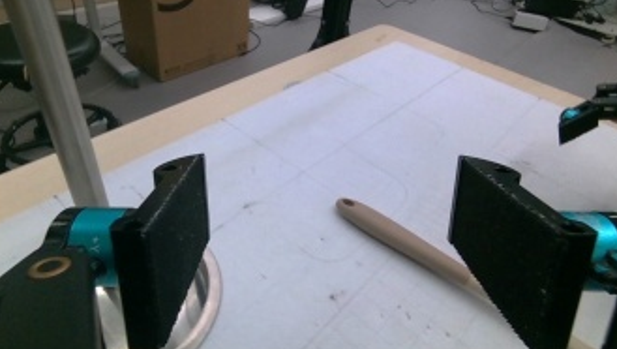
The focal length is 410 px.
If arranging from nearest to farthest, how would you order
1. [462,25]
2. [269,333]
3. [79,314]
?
[79,314] → [269,333] → [462,25]

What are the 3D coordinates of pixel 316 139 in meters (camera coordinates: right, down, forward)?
(0.008, -0.041, 0.477)

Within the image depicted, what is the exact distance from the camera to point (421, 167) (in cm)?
45.9

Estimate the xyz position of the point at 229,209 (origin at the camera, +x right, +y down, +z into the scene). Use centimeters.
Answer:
(-7.4, 3.2, 37.9)

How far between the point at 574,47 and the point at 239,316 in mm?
3022

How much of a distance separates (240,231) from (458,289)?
0.620 feet

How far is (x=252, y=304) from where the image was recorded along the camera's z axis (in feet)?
1.014

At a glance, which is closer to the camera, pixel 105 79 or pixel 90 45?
pixel 90 45

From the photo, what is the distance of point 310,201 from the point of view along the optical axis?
39.8 centimetres

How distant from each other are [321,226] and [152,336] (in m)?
0.307

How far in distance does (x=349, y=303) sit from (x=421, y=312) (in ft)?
0.182

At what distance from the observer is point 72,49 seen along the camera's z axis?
1.012m

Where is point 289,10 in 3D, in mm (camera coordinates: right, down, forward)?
(-116, -1001, 2449)

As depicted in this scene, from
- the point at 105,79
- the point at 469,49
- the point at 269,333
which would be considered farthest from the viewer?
the point at 469,49

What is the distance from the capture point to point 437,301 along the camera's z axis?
1.087 feet

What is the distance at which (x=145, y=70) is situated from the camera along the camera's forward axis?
1.815 m

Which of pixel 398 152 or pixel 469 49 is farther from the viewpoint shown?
pixel 469 49

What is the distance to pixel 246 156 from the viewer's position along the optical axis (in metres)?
0.439

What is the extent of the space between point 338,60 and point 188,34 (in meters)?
1.279

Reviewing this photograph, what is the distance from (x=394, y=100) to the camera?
22.27 inches

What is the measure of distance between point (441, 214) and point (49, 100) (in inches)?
13.55

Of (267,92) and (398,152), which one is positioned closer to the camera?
(398,152)

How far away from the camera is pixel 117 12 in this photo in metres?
2.268
